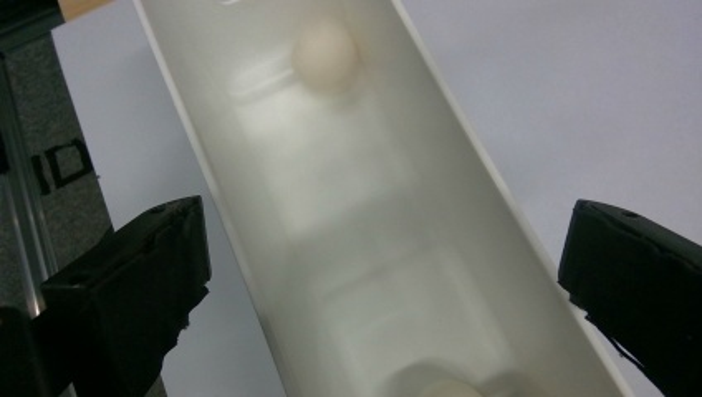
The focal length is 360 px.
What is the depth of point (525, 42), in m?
0.234
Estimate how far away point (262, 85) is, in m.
0.239
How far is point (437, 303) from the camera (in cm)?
20.5
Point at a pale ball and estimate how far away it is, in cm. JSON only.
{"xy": [325, 55], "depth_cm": 23.9}
